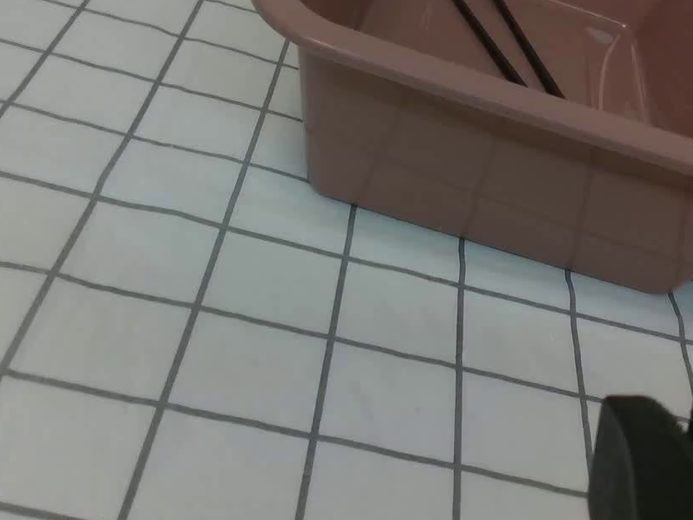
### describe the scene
A glossy, dusty-pink plastic bin sits on a white tabletop or cloth marked with dark lines, with two thin black sticks inside it. Part of a black gripper shows at the lower right. The rest of the surface in view is clear.

### How far off is the spot at (408, 122) from whoever took this picture?
Estimated at 0.263 m.

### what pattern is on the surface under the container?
Dark grey grid on white

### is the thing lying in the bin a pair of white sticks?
No, they're black.

### How far off is the box @ (510, 176) from whoever took this picture?
The depth is 0.276 m.

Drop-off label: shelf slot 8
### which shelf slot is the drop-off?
Slot 8

